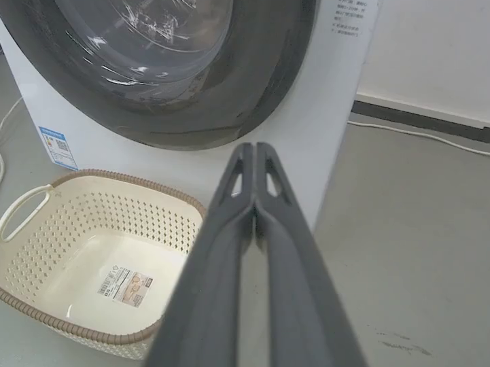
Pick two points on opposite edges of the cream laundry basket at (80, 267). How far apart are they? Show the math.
Actual span ≈ 25.5 cm
Edges: (55, 330), (119, 174)
Span in the image = sqrt((119 - 55)^2 + (330 - 174)^2) = 169 px
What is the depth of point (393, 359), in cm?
51.4
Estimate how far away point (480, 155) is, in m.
0.894
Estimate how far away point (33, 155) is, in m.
0.830
